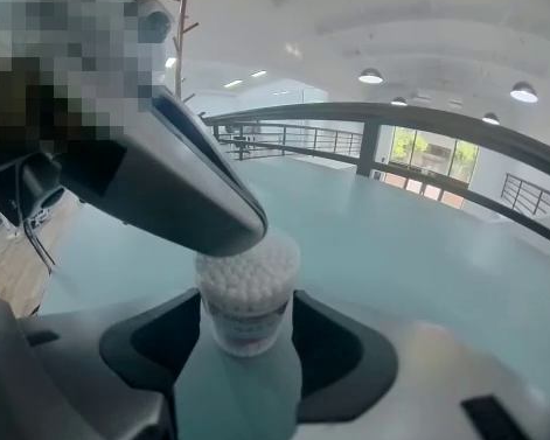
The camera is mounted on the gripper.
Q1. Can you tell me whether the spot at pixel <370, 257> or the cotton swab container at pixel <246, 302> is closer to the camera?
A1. The cotton swab container at pixel <246, 302>.

